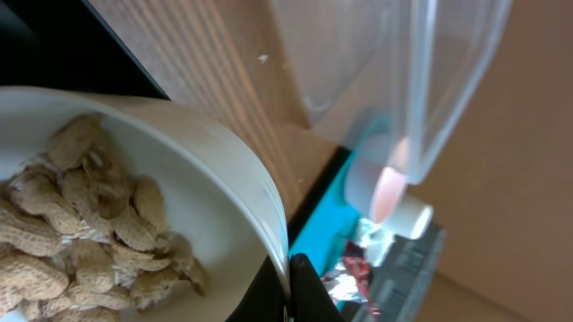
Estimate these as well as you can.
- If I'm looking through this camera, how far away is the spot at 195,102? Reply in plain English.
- Roughly 0.162m from the viewpoint.
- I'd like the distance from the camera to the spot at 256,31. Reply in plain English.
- Roughly 0.178m from the viewpoint.
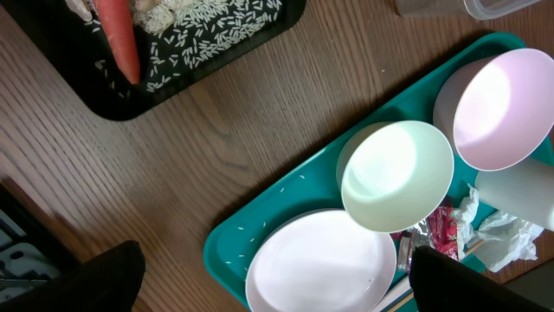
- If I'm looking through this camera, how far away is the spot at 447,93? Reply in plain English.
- Roughly 0.277m from the viewpoint.
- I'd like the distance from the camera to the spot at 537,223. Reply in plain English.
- Roughly 0.293m from the viewpoint.
